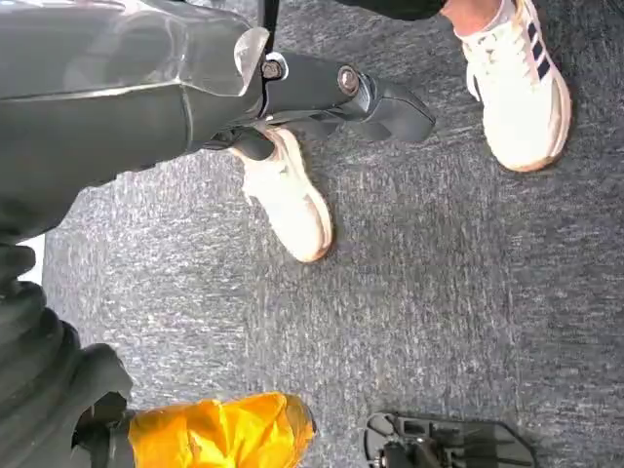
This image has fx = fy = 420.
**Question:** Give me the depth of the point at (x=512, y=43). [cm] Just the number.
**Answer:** 49.6

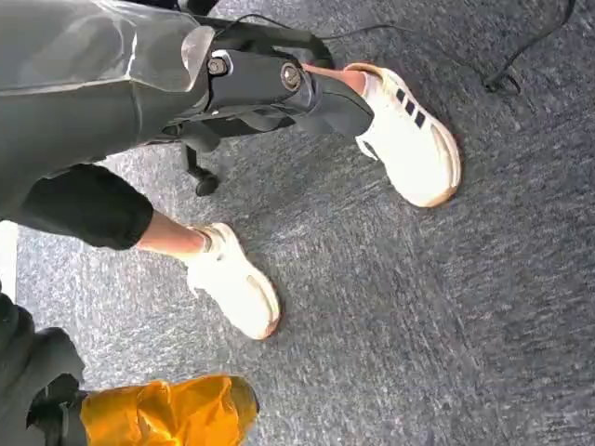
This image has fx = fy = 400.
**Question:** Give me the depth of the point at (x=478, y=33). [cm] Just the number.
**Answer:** 61.1

